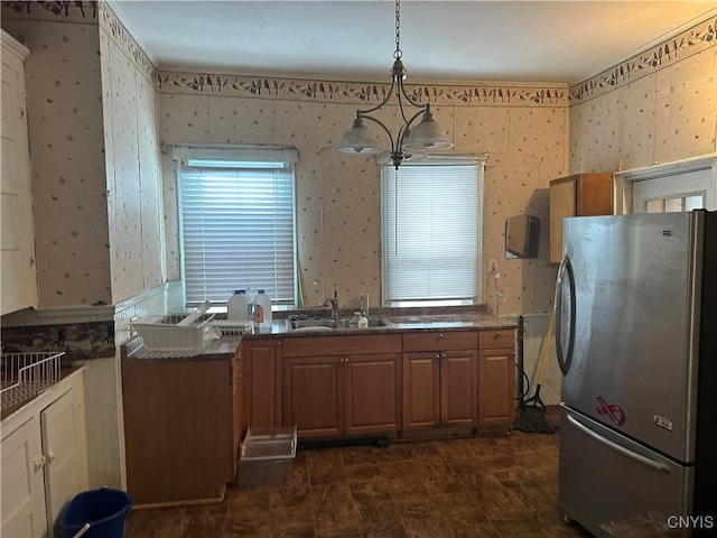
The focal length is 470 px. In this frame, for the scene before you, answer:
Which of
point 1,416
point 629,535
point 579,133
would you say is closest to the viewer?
point 1,416

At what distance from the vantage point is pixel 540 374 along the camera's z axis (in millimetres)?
3926

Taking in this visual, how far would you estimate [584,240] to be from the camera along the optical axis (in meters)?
2.29

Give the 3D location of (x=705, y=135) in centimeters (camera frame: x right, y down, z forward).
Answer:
(206, -80, 277)

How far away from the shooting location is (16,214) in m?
2.14

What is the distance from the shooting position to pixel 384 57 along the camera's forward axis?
10.9 ft

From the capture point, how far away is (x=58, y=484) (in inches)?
82.4

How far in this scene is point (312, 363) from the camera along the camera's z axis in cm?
327

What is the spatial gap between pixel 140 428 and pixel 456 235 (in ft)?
8.89

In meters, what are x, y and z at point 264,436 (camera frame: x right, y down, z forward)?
(-0.62, 1.11, 3.10)

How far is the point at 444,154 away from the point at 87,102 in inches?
100

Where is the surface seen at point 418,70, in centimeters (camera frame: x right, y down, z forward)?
(46, -153, 359)

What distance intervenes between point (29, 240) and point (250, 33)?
1.73 meters

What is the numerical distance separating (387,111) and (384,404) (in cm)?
229

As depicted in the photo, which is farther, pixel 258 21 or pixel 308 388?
pixel 308 388

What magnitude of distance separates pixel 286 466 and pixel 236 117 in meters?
2.55

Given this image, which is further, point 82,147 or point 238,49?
point 238,49

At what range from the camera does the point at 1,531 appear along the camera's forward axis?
1651 mm

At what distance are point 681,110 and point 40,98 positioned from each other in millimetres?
3638

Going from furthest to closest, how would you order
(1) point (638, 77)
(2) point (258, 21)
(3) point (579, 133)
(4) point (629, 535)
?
(3) point (579, 133) > (1) point (638, 77) > (2) point (258, 21) > (4) point (629, 535)

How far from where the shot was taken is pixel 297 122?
3.69 metres

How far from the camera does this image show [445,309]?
397cm

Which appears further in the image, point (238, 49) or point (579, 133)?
point (579, 133)
